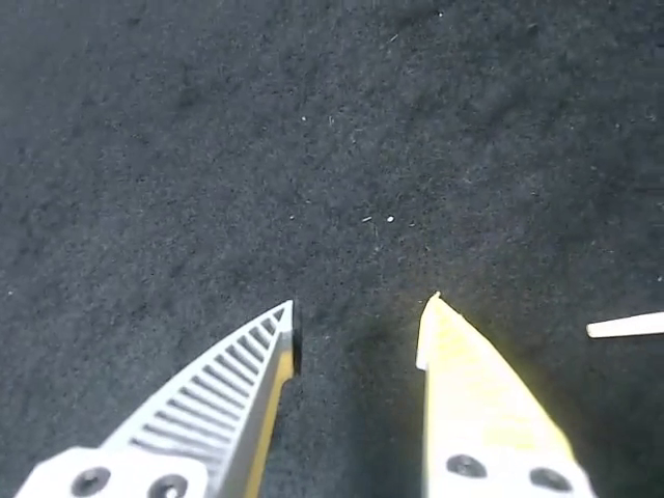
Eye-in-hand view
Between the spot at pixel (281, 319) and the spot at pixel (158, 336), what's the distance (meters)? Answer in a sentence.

The estimated distance from the spot at pixel (158, 336) to the spot at pixel (281, 319) is 0.067 m.

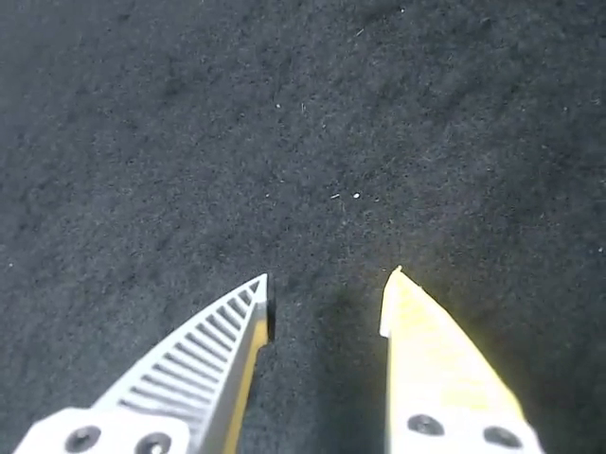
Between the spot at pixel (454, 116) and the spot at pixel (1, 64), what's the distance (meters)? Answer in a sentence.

The estimated distance from the spot at pixel (1, 64) to the spot at pixel (454, 116) is 0.205 m.

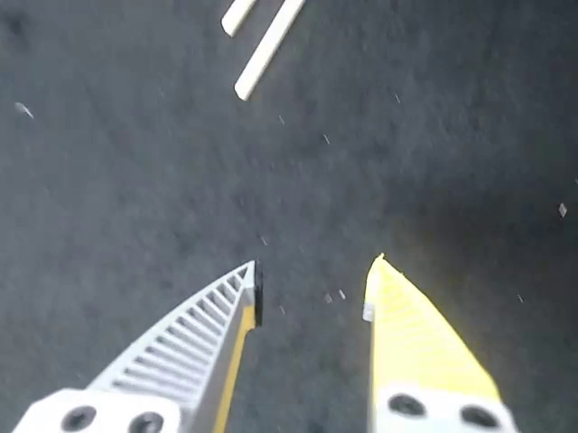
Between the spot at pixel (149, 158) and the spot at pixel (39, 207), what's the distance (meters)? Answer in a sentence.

The estimated distance from the spot at pixel (39, 207) to the spot at pixel (149, 158) is 0.076 m.

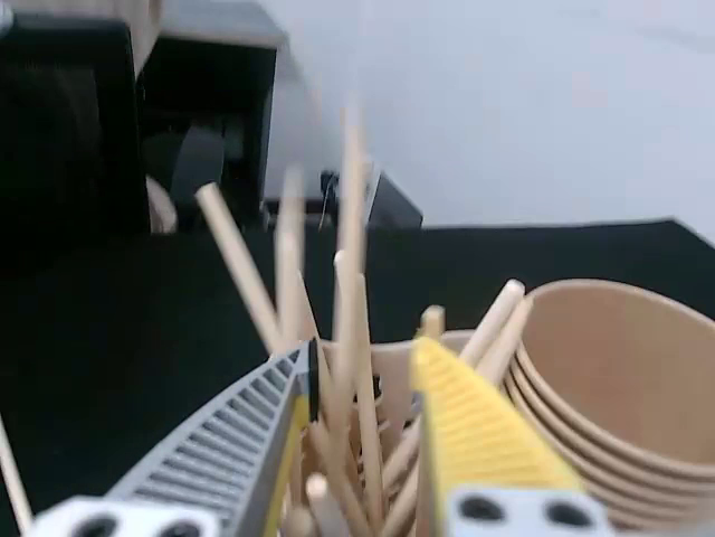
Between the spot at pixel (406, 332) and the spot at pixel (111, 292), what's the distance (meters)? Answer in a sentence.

The estimated distance from the spot at pixel (111, 292) to the spot at pixel (406, 332) is 0.252 m.

